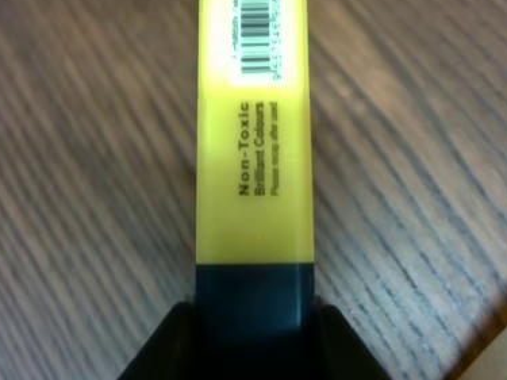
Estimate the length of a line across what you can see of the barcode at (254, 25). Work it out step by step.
Actual size ≈ 1.0 cm
Edges: (234, 26), (279, 25)
Apparent size = √((279 − 234)² + (26 − 25)²) = 45 px
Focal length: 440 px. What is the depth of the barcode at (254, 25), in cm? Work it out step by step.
Distance = focal length × actual size / apparent size = 440 × 1.0 / 45 = 9.8 cm
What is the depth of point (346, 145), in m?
0.108
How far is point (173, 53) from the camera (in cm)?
11.4
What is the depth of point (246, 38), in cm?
9.6
